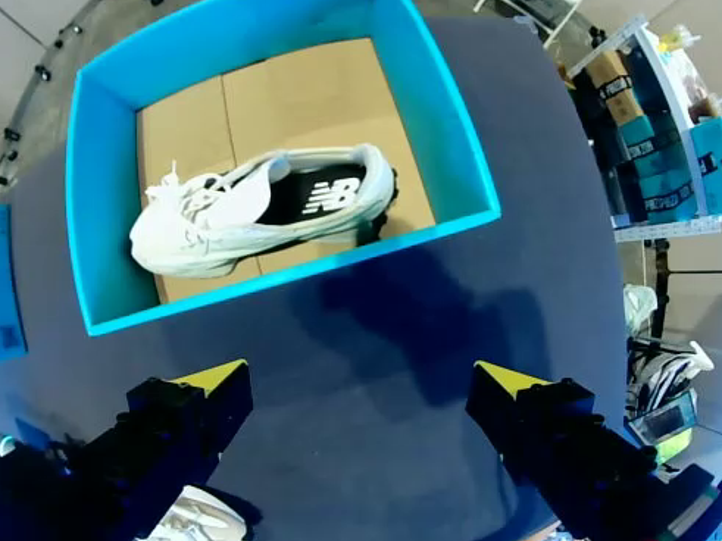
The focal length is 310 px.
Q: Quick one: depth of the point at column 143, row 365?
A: approximately 33.4 cm
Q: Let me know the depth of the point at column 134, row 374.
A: approximately 33.3 cm
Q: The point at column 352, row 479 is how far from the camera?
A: approximately 35.7 cm
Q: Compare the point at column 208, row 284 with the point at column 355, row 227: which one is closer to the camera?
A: the point at column 355, row 227
